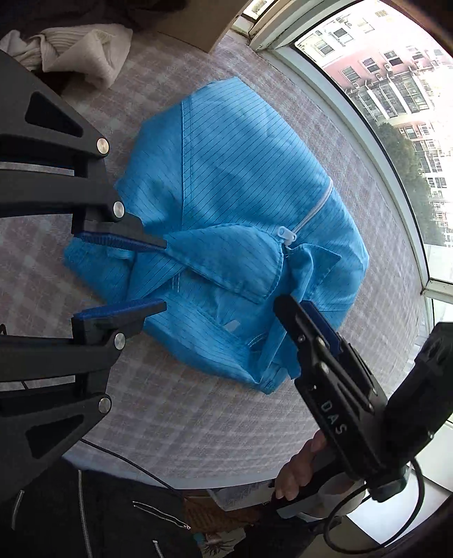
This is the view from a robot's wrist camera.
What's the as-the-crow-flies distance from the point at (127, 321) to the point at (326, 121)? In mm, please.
294
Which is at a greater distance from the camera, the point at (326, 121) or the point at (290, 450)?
point at (290, 450)
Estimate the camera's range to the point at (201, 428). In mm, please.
198
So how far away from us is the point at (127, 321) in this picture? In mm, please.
77
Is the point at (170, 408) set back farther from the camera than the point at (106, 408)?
yep
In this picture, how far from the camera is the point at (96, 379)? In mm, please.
61
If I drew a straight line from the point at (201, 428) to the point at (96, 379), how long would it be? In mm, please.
193
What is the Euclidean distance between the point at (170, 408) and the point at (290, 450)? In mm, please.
278
